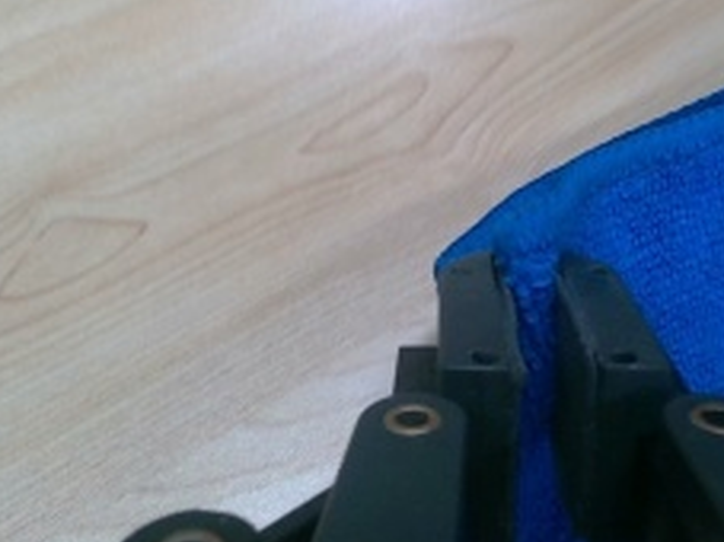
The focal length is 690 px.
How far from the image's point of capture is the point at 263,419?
0.438 ft

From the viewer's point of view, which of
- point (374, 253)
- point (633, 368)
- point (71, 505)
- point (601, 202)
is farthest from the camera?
point (374, 253)

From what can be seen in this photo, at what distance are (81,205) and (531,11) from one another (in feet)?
0.40

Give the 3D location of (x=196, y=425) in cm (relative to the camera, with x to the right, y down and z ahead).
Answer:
(-3.0, 2.9, 13.4)

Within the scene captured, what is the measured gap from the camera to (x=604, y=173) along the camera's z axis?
0.331 ft

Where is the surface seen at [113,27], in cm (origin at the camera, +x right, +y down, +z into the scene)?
(-6.1, -6.1, 18.0)

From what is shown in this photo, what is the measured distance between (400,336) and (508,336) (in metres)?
0.06

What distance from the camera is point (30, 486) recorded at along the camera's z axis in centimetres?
13.0

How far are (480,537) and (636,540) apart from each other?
0.057ft

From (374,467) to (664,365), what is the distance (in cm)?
3.3

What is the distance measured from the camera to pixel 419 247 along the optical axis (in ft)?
0.49

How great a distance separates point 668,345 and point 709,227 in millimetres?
20

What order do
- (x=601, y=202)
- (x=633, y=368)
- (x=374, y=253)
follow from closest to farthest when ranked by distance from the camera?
(x=633, y=368), (x=601, y=202), (x=374, y=253)

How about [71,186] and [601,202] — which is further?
[71,186]

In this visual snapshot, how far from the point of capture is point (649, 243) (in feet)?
0.34

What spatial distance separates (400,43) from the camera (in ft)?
0.58

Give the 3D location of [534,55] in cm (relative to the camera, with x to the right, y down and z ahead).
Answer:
(4.4, -5.5, 17.3)

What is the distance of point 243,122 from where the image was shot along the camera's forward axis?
166 mm

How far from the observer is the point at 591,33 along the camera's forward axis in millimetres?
176

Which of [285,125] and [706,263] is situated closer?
[706,263]

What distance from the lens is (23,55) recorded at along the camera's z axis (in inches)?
6.95

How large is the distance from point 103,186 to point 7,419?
0.170 ft
